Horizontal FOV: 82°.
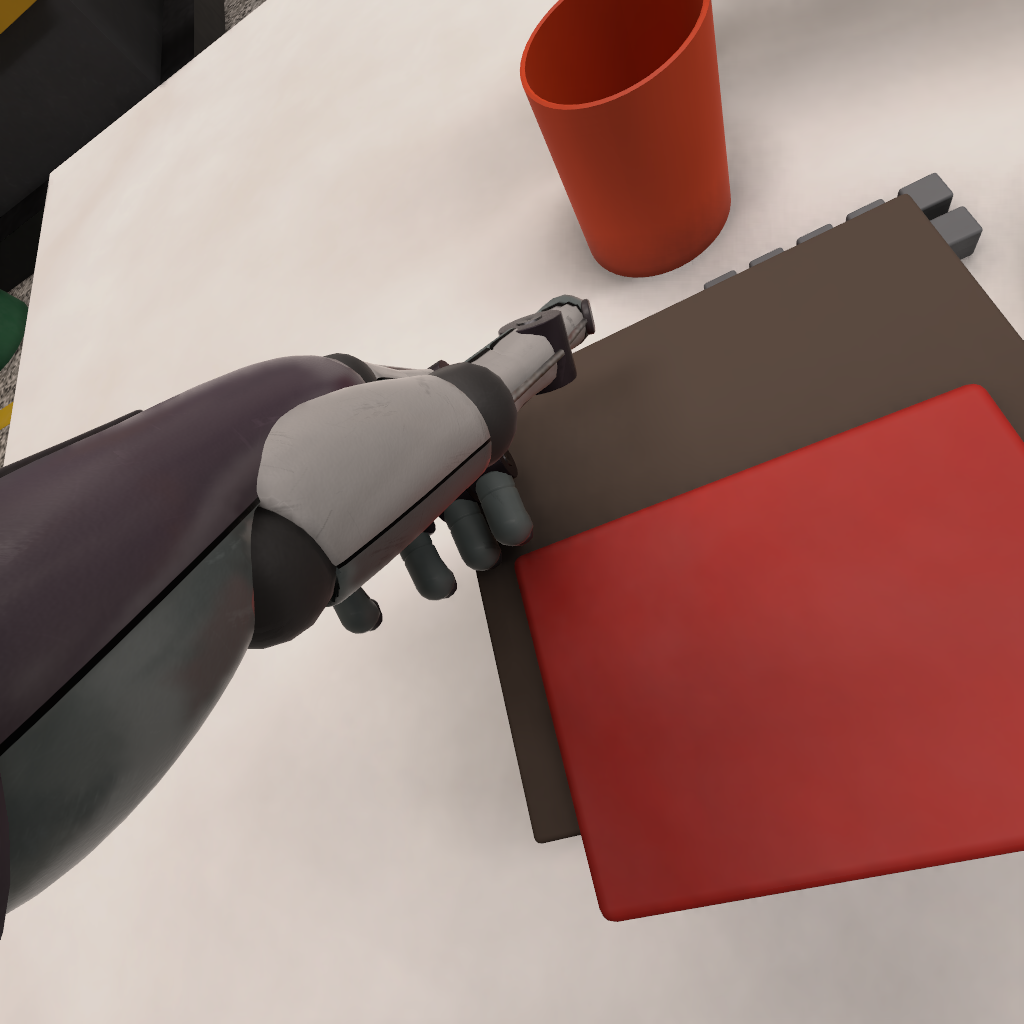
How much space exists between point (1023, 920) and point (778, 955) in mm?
97

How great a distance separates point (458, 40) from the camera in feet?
1.890

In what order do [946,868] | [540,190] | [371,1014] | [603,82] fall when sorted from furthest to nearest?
1. [540,190]
2. [603,82]
3. [371,1014]
4. [946,868]

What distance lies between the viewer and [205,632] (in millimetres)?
66

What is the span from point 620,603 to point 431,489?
0.331 ft

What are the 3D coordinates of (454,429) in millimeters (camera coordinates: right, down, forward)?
(-10, -15, 104)

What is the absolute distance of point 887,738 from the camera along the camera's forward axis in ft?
0.475

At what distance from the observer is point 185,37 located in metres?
2.594

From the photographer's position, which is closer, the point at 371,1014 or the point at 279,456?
the point at 279,456

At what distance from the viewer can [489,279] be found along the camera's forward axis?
0.460 metres

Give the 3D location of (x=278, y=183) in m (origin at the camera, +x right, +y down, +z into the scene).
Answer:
(-0.252, -0.355, 0.630)

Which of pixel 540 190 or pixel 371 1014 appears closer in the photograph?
pixel 371 1014

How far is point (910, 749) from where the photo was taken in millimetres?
142

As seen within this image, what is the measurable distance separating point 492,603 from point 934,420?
0.472ft

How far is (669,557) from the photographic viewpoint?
180mm

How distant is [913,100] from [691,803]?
1.444 ft

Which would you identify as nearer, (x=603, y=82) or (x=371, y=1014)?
(x=371, y=1014)

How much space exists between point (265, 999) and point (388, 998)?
0.089 metres

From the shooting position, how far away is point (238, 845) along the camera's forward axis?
1.292 feet

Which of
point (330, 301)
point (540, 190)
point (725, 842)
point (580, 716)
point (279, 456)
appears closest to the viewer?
point (279, 456)

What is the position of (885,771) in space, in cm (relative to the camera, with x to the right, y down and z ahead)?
(9.2, 6.4, 14.3)

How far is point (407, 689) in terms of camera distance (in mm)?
378

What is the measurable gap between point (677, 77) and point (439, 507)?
0.293 metres
